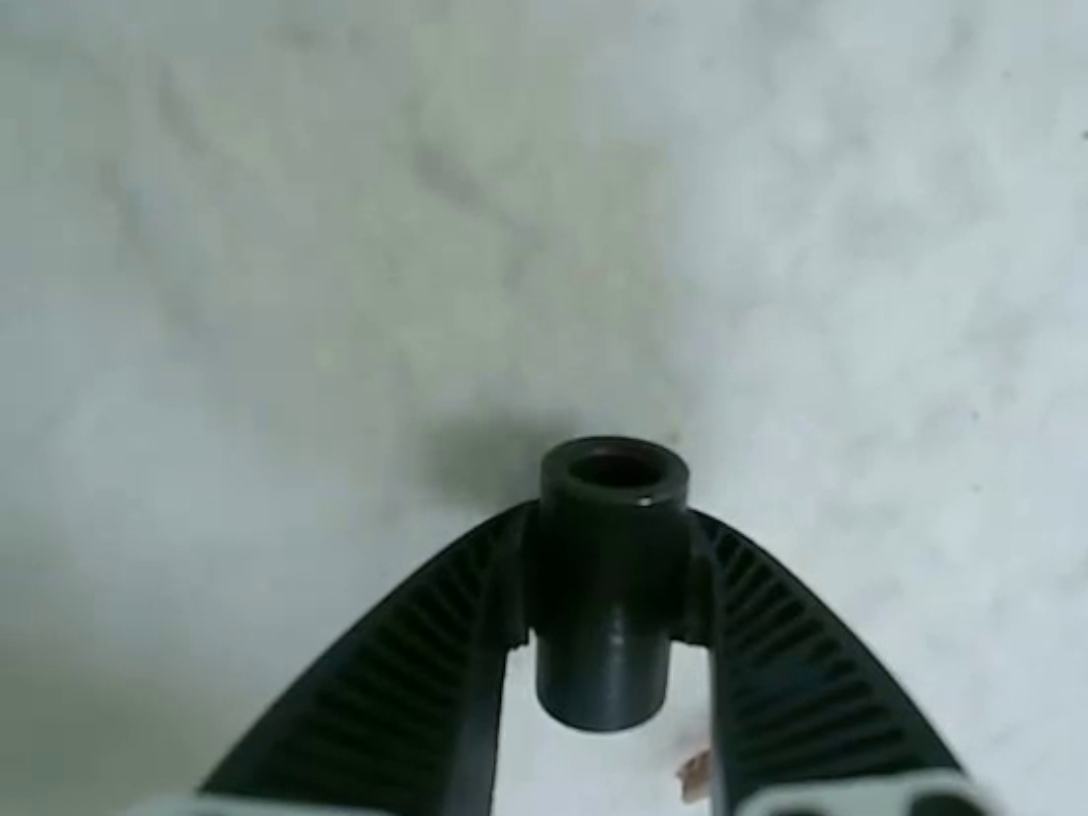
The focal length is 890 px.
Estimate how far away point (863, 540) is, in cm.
14.5
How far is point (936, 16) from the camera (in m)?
0.124
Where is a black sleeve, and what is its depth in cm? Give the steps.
Position in the image: (603, 652)
Edge pixels: (618, 437), (618, 732)
Size in the image = 732 − 437 = 295 px
Physical size ≈ 4.2 cm
Distance = focal length × physical size / size in the image = 890 × 4.2 / 295 = 12.7 cm
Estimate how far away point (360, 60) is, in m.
0.118
